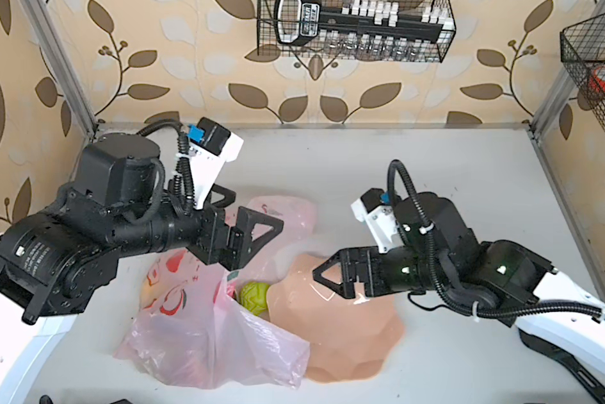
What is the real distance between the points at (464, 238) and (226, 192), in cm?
29.6
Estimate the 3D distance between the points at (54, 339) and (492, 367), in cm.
78.4
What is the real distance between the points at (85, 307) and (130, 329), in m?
0.398
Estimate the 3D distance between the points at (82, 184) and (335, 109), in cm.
88.3
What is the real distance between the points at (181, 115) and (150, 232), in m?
0.819
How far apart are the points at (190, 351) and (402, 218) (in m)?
0.419
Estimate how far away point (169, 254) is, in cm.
49.1
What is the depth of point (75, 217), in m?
0.427
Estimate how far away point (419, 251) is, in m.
0.562
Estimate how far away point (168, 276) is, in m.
0.838
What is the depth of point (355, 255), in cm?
63.5
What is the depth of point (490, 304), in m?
0.498
